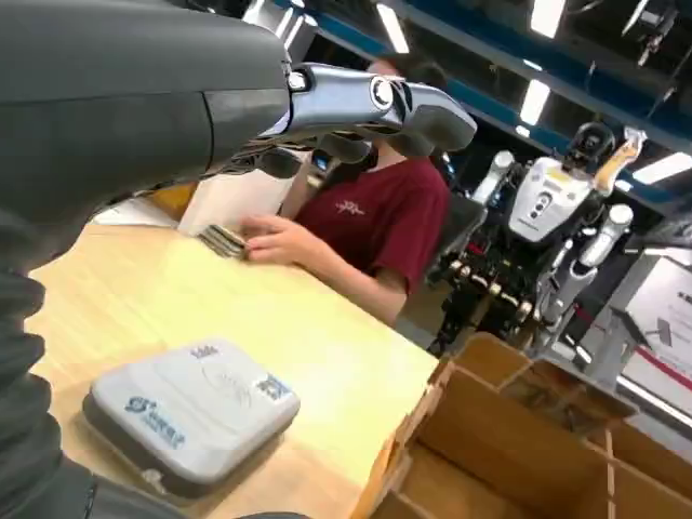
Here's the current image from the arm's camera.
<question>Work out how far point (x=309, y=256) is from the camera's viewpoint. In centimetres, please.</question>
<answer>~75.8 cm</answer>
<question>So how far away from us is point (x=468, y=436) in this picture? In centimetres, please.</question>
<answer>~25.6 cm</answer>
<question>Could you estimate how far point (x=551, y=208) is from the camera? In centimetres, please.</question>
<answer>~216.0 cm</answer>
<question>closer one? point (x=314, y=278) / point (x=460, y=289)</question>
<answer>Point (x=314, y=278)</answer>
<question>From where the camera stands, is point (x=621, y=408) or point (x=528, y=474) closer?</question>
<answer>Point (x=621, y=408)</answer>
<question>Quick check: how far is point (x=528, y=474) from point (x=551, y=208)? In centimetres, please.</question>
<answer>~212.1 cm</answer>
